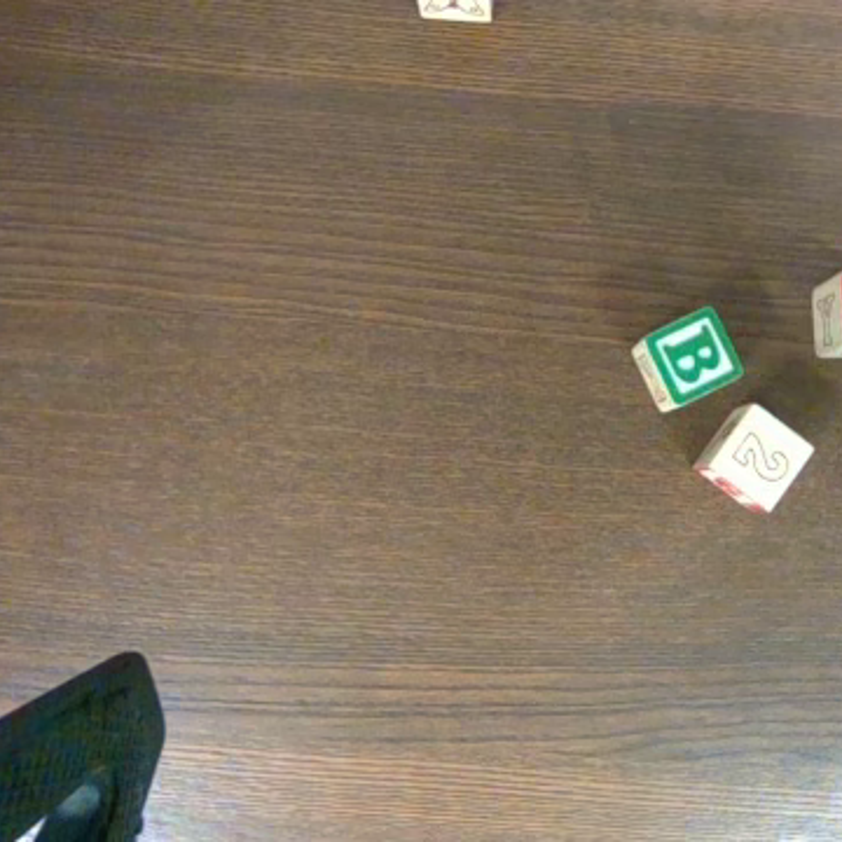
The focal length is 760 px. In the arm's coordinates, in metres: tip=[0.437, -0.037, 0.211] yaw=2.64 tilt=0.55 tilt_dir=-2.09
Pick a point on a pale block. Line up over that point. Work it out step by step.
Pale block: pixel (751, 464)
Going straight down, the gripper lands at: (528, 553)
Gap right in the image ≈ 0.085 m
Gap up in the image ≈ 0.036 m
Image right, in the arm's axes = (cos(yaw), sin(yaw)) = (cos(2.64), sin(2.64)) = (-0.877, 0.481)
Image up, in the arm's axes = (-sin(yaw), cos(yaw)) = (-0.481, -0.877)
Move = gap right × image right + gap up × image up = 0.085 × (-0.877, 0.481) + 0.036 × (-0.481, -0.877) = (-0.092, 0.009) m
Target = tip + move = (0.437, -0.037) + (-0.092, 0.009) = (0.345, -0.028) m
Distance to move = √((-0.092)² + 0.009²) = 0.092 m
Lined up already (within 0.02 m)? 0.092 ≥ 0.02, so no
